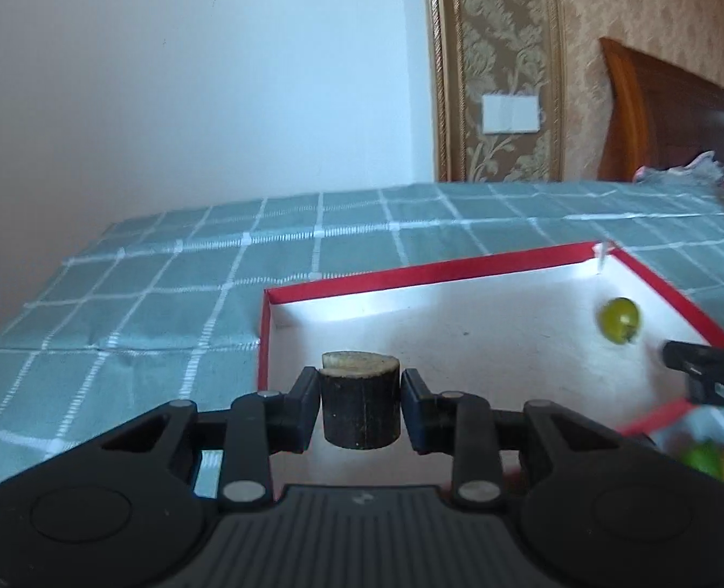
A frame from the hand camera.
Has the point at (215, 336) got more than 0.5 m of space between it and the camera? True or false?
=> False
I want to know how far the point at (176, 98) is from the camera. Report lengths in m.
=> 0.671 m
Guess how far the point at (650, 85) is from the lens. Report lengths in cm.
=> 89.9 cm
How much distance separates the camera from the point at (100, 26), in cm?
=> 53.7 cm
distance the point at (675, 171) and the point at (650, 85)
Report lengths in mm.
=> 294 mm
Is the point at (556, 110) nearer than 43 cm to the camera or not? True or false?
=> False
